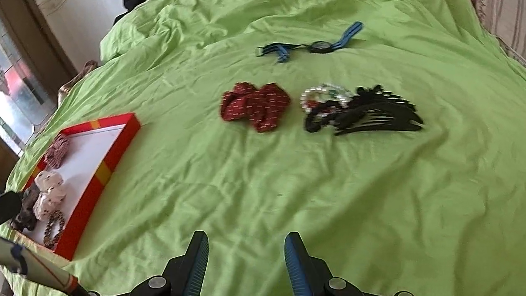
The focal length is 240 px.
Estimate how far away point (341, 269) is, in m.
0.162
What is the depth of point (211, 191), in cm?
25.2
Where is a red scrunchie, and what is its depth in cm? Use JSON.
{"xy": [255, 106], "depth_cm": 27.7}
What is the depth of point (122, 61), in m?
0.550
